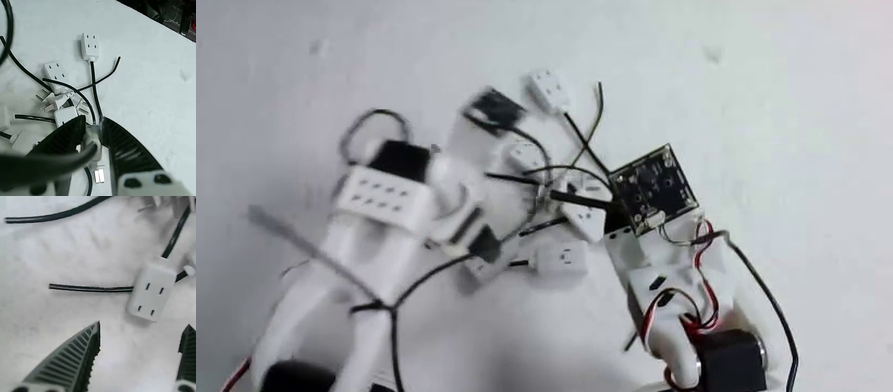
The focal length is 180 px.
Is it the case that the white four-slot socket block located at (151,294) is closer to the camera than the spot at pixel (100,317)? yes
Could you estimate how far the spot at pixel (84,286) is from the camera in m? around 0.186 m
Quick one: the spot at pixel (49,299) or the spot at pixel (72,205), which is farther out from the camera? the spot at pixel (49,299)
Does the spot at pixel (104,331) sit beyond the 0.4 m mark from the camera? no
